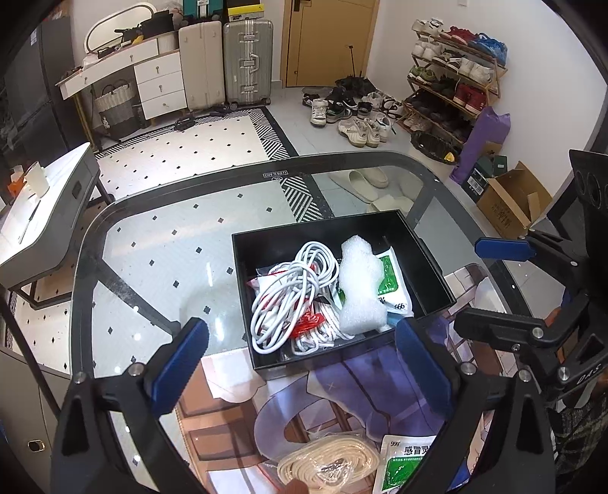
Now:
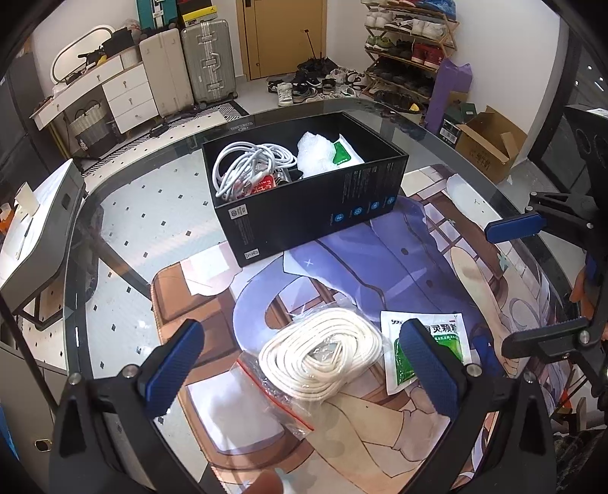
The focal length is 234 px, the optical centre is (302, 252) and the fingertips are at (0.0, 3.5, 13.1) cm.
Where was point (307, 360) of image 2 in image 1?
[318, 475]
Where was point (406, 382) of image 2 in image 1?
[390, 488]
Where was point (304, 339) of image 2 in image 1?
[318, 460]
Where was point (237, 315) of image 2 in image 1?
[258, 426]
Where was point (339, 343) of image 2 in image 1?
[345, 465]
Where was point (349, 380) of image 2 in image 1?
[346, 486]
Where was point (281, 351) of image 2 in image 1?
[296, 466]
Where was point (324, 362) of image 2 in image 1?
[330, 478]
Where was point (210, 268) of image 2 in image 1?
[233, 375]
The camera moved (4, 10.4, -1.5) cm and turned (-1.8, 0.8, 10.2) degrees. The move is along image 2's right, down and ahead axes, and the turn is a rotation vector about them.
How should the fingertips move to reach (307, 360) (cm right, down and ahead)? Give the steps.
Same point in image 1: (318, 475)
Lens distortion: too large to triangulate
Depth ≈ 15.0 cm
Right of the camera ≈ 0.4 cm
Down from the camera ≈ 7.5 cm
From the fingertips = (right, down, depth) - fingertips = (0.4, 7.5, 15.0) - (0.0, 3.5, 13.1) = (0.4, 4.0, 1.9) cm
If I closed now, would that point be between the fingertips? no
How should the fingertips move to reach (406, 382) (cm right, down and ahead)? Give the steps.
Same point in image 1: (390, 488)
Lens distortion: too large to triangulate
Depth ≈ 14.3 cm
Right of the camera ≈ 7.8 cm
Down from the camera ≈ 9.7 cm
From the fingertips = (right, down, depth) - fingertips = (7.8, 9.7, 14.3) - (0.0, 3.5, 13.1) = (7.8, 6.2, 1.2) cm
If I closed now, would that point be between the fingertips? no
